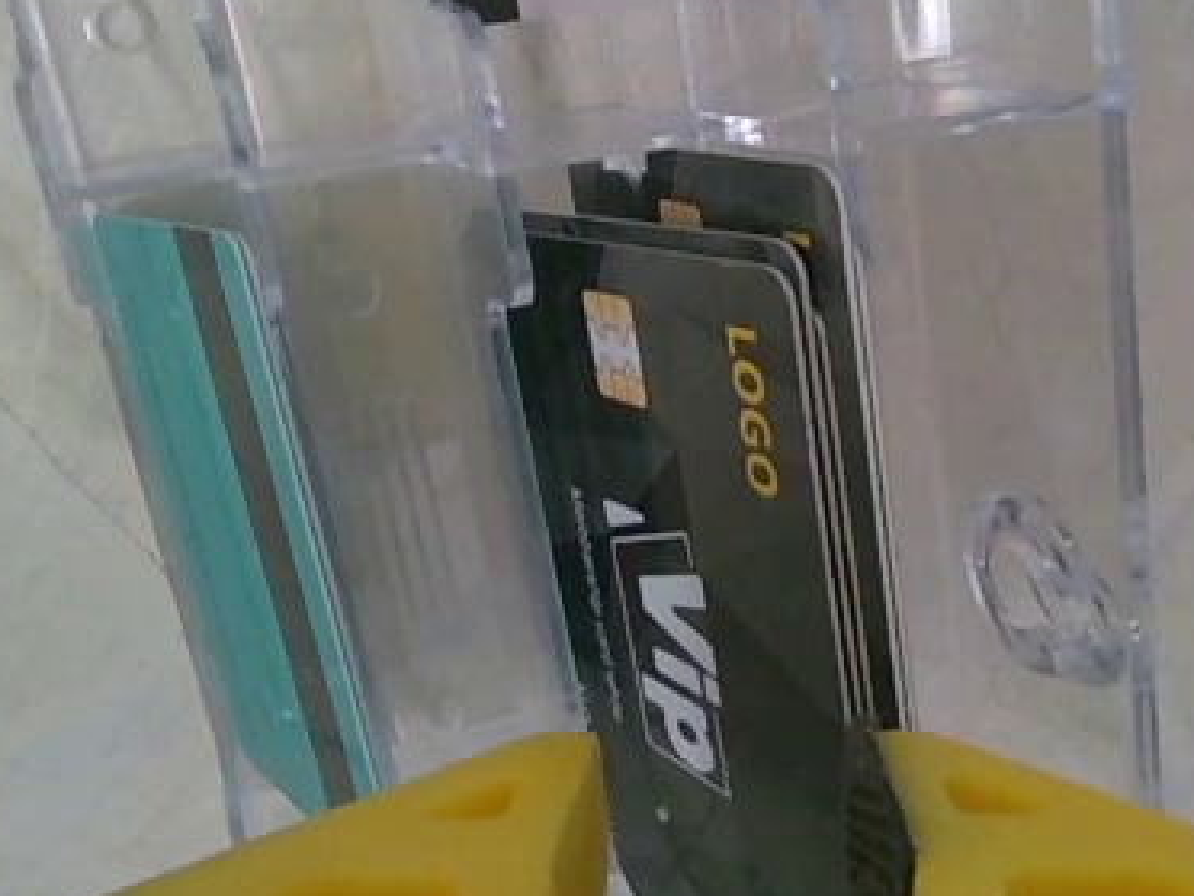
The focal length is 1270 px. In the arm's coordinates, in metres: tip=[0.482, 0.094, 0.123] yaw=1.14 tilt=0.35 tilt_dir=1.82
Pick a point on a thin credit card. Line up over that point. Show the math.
Thin credit card: at (659, 354)
Where the gripper would land: (637, 605)
Offset right in the image ≈ 0.002 m
Offset up in the image ≈ 0.027 m
Image right, in the arm's axes = (cos(yaw), sin(yaw)) = (cos(1.14), sin(1.14)) = (0.418, 0.909)
Image up, in the arm's axes = (-sin(yaw), cos(yaw)) = (-0.909, 0.418)
Move = offset right × image right + offset up × image up = 0.002 × (0.418, 0.909) + 0.027 × (-0.909, 0.418) = (-0.024, 0.013) m
Goal = tip + move = (0.482, 0.094) + (-0.024, 0.013) = (0.458, 0.107) m
Length of the move = √((-0.024)² + 0.013²) = 0.027 m
Lined up before moving (within 0.02 m)? 0.027 ≥ 0.02, so no
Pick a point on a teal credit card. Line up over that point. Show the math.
Teal credit card: at (203, 386)
Where the gripper would land: (637, 605)
Offset right in the image ≈ -0.042 m
Offset up in the image ≈ 0.016 m
Image right, in the arm's axes = (cos(yaw), sin(yaw)) = (cos(1.14), sin(1.14)) = (0.418, 0.909)
Image up, in the arm's axes = (-sin(yaw), cos(yaw)) = (-0.909, 0.418)
Move = offset right × image right + offset up × image up = -0.042 × (0.418, 0.909) + 0.016 × (-0.909, 0.418) = (-0.032, -0.031) m
Goal = tip + move = (0.482, 0.094) + (-0.032, -0.031) = (0.450, 0.063) m
Length of the move = √((-0.032)² + (-0.031)²) = 0.045 m
Lined up before moving (within 0.02 m)? 0.045 ≥ 0.02, so no
